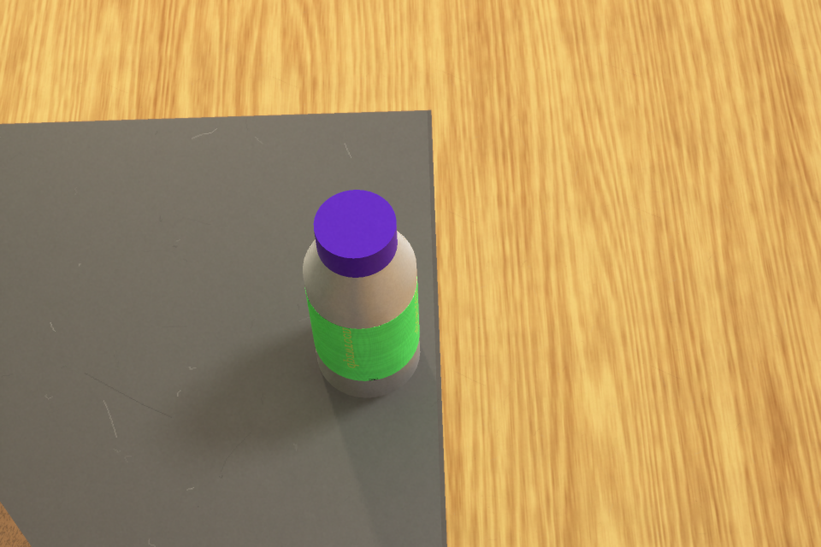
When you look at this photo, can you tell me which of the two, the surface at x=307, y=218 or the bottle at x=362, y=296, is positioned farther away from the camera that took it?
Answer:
the surface at x=307, y=218
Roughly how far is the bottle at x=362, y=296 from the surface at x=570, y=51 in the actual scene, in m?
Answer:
roughly 1.184 metres
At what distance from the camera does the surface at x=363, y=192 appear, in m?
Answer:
roughly 0.512 metres
